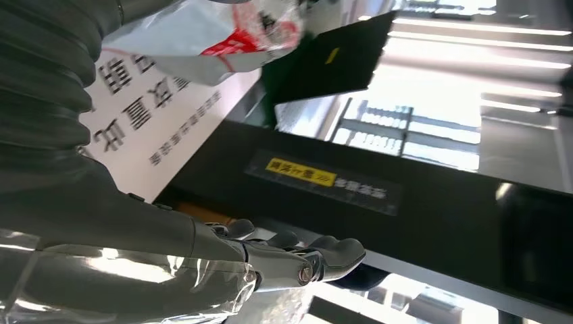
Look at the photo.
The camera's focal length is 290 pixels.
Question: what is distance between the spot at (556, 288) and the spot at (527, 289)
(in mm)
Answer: 25 millimeters.

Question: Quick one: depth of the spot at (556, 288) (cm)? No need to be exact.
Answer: 27 centimeters.

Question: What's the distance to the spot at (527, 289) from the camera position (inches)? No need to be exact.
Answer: 11 inches.

